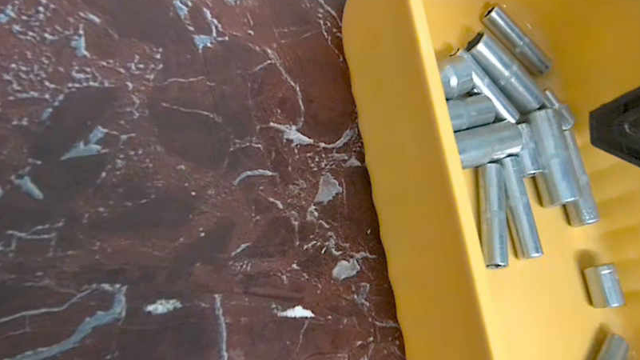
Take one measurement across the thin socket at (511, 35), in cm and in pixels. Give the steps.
Real span ≈ 4.7 cm
Opposite edges: (487, 11), (547, 71)
Apparent span = sqrt((547 - 487)^2 + (71 - 11)^2) = 85 px
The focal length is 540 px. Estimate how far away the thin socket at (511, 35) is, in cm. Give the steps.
Depth = focal length * real span / apparent span = 540 * 4.7 / 85 = 29.9 cm
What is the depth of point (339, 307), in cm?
21.4
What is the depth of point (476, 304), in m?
0.165
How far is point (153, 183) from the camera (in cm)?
19.1
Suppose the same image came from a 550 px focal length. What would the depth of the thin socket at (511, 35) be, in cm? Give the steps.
Depth = focal length * real span / apparent span = 550 * 4.7 / 85 = 30.4 cm
